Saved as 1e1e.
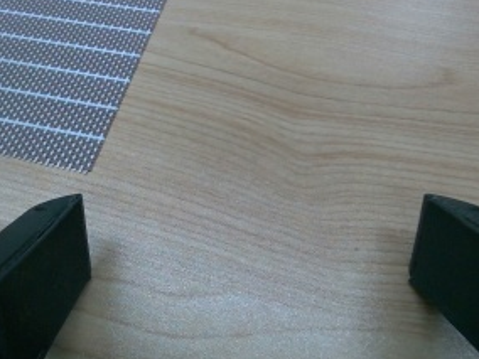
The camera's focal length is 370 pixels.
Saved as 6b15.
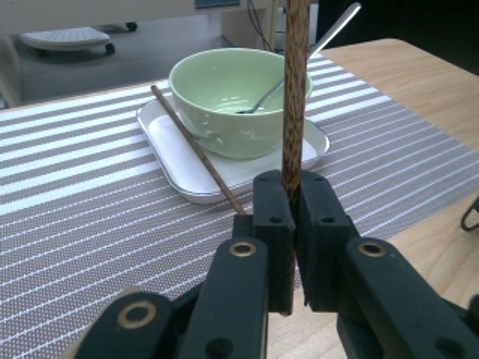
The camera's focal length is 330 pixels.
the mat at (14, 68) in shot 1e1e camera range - 13 cm
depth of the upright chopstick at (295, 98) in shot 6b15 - 9 cm
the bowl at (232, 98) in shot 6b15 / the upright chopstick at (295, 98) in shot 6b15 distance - 25 cm
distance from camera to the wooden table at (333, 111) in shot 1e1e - 13 cm
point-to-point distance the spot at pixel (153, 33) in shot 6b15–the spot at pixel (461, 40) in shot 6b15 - 166 cm
